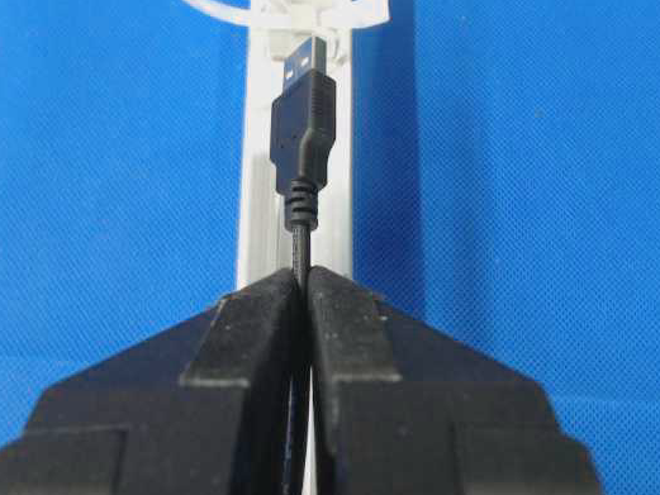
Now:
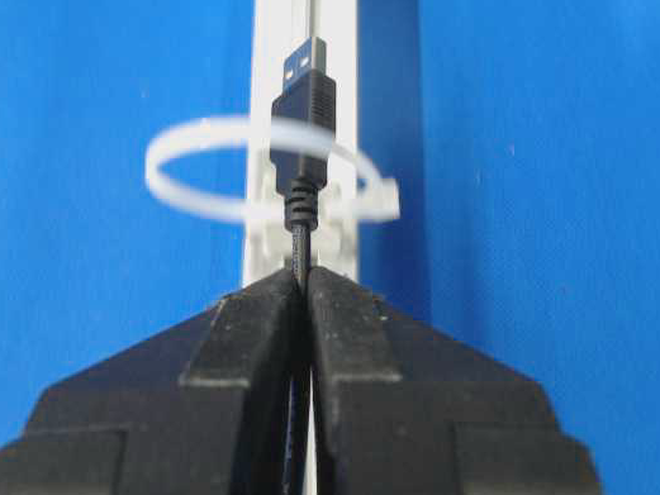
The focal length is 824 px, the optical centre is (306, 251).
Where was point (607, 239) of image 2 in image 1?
[579, 70]
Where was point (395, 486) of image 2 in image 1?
on the gripper
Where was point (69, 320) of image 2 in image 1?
[89, 136]
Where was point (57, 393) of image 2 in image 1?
on the gripper
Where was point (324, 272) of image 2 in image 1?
on the gripper
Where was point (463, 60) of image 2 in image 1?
out of view
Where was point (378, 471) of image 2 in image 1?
on the gripper
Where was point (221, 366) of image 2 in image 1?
on the gripper
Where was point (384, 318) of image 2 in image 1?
on the gripper
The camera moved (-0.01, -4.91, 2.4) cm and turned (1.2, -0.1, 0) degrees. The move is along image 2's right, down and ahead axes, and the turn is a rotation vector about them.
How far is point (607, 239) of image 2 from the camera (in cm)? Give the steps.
In image 1: (579, 70)
Lens distortion: small
Corrected for the turn = (579, 70) rotated by (-1.2, 0.1, 0) degrees = (579, 88)
Parallax in y = 88 - 239 = -151 px
Pixels from centre = 88 - 251 = -163 px
Depth = (focal length * move down - pixels from centre * move ahead) / parallax = (824 * (-4.91) - (-163) * 2.4) / (-151) = (-4045.84 - (-391.2)) / (-151) = -3654.64 / (-151) = 24.2 cm
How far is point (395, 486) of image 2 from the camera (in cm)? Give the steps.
In image 1: it moves with the camera, so can't triangulate
Estimated depth ≈ 7.8 cm
